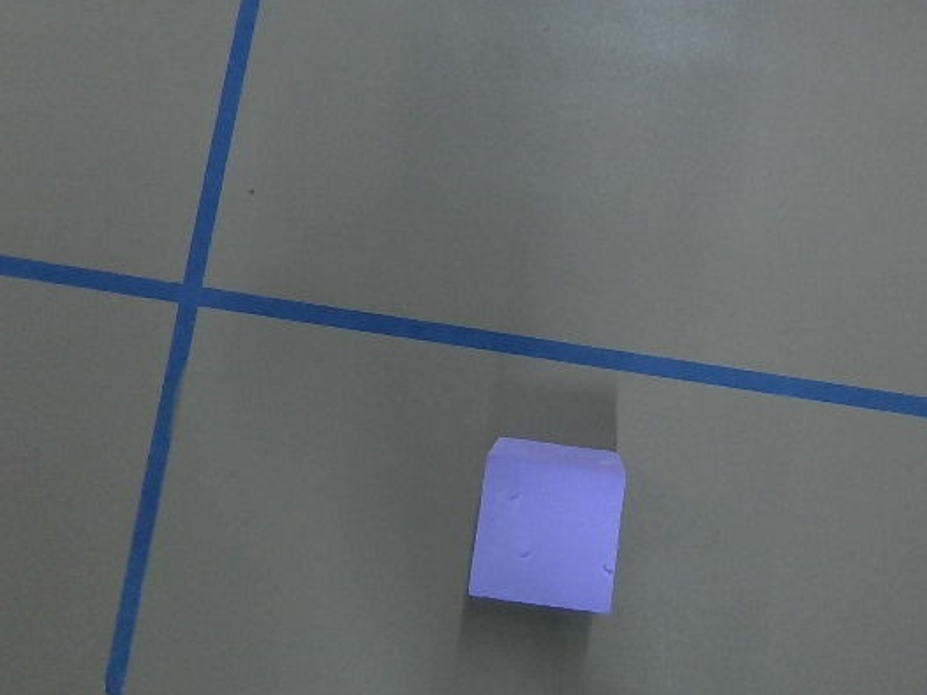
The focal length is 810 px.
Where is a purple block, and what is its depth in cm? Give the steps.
Location: (547, 544)
Opposite edges: (538, 604), (559, 445)
Apparent span = √((559 - 538)² + (604 - 445)²) = 160 px
Actual span ≈ 7.0 cm
Depth = focal length × actual span / apparent span = 810 × 7.0 / 160 = 35.4 cm
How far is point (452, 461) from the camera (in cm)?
40.6
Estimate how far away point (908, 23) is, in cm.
41.9
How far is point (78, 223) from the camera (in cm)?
41.2
